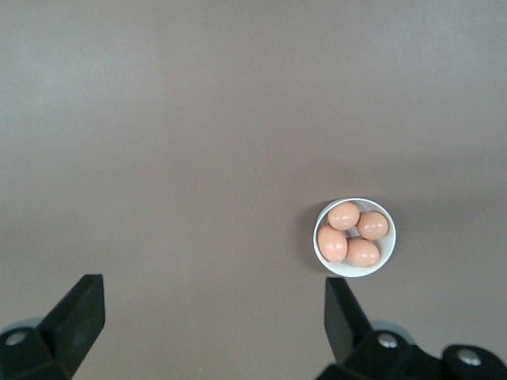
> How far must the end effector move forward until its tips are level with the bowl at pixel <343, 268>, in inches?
14.3in
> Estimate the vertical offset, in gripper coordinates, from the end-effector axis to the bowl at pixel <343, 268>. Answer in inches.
down 6.3in
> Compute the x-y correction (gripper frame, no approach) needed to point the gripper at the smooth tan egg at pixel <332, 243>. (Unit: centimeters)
right 14.3cm; down 12.0cm
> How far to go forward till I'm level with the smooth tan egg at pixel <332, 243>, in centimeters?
36.4cm
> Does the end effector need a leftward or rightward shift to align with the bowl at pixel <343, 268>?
right
